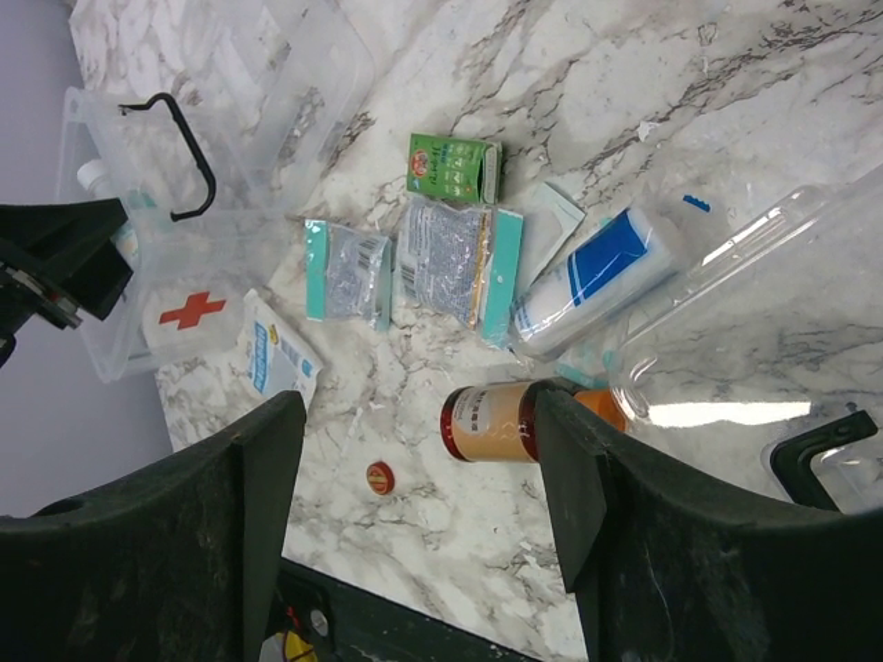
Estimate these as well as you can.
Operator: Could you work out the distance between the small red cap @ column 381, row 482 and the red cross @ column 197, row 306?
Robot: 21.9 cm
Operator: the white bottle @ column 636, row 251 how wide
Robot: 3.3 cm
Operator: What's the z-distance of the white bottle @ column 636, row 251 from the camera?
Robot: 22.6 cm
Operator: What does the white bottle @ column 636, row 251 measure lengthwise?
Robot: 8.9 cm
